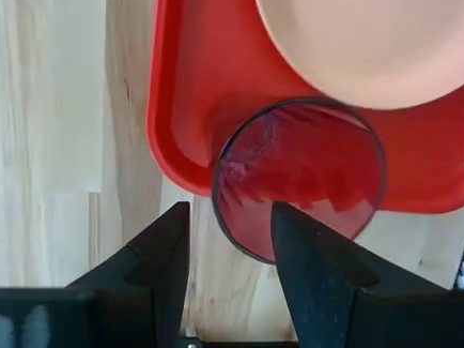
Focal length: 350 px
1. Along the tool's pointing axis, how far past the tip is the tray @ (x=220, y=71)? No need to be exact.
22 cm
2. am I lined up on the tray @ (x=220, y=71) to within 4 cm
yes
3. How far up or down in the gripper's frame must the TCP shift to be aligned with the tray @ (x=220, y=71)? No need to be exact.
up 2 cm
